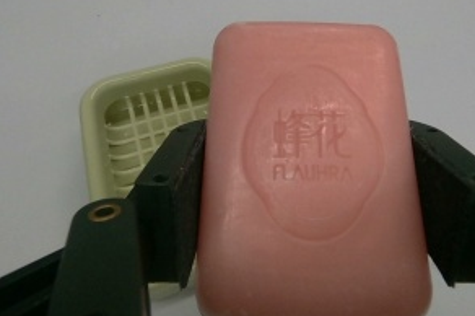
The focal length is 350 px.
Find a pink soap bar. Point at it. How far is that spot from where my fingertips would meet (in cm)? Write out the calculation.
Where the fingertips would meet: pixel (295, 149), depth ≈ 11.4 cm
Pink soap bar: pixel (311, 243), depth ≈ 7.5 cm
Forward = object depth - fingertip depth = 7.5 - 11.4 = -3.9 cm
Right of the fingertips ≈ 0.0 cm
Down from the fingertips ≈ 1.7 cm
Distance = √(forward² + right² + down²) = √((-3.9)² + 0.0² + 1.7²) = 4.3 cm
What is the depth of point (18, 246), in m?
0.19
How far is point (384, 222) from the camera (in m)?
0.08
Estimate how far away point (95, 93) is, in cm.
20.3
